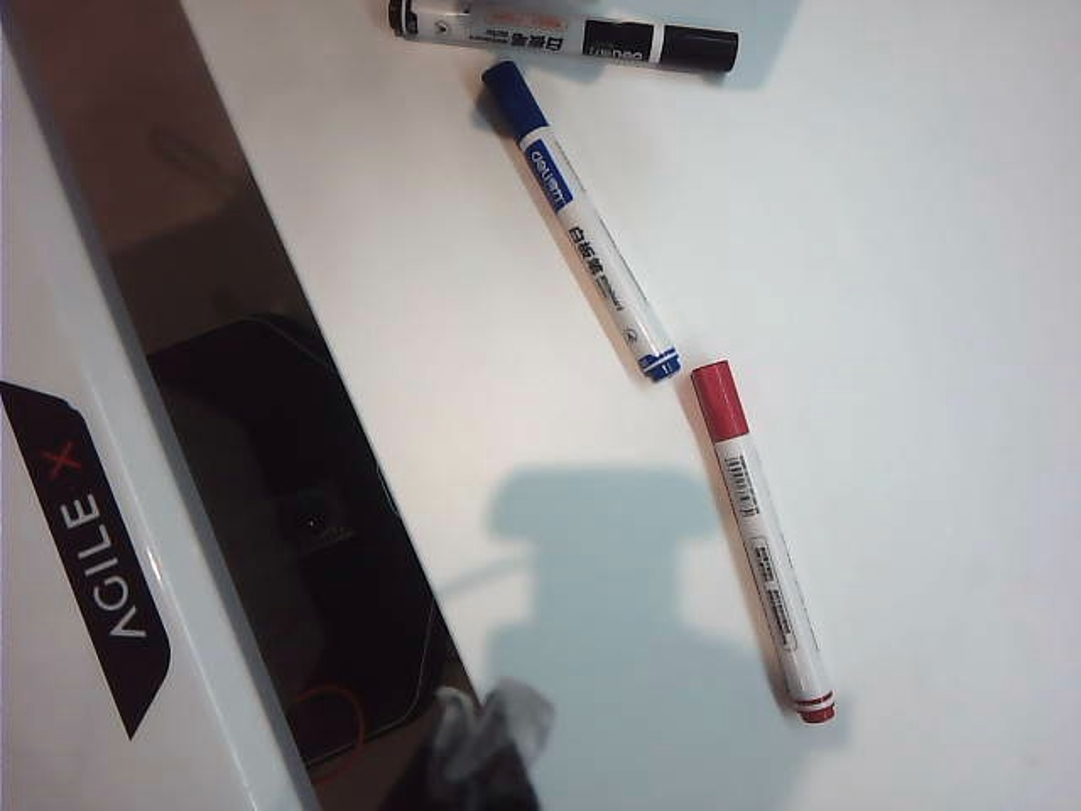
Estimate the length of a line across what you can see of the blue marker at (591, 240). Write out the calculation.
True size ≈ 14.5 cm
Edge pixels: (493, 66), (667, 375)
Apparent size = √((667 - 493)² + (375 - 66)²) = 355 px
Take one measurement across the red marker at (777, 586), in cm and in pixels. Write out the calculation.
True size ≈ 14.5 cm
Edge pixels: (710, 364), (819, 721)
Apparent size = √((819 - 710)² + (721 - 364)²) = 373 px
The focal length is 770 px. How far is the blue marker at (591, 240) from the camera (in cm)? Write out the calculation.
Distance = focal length × true size / apparent size = 770 × 14.5 / 355 = 31.5 cm
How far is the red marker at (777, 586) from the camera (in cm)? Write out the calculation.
Distance = focal length × true size / apparent size = 770 × 14.5 / 373 = 29.9 cm
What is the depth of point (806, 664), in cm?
30.1
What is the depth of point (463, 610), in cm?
31.0
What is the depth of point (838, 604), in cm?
31.7
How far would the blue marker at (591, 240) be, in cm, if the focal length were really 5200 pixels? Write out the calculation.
Distance = focal length × true size / apparent size = 5200 × 14.5 / 355 = 212.4 cm
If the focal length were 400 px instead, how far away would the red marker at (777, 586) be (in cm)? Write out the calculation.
Distance = focal length × true size / apparent size = 400 × 14.5 / 373 = 15.5 cm
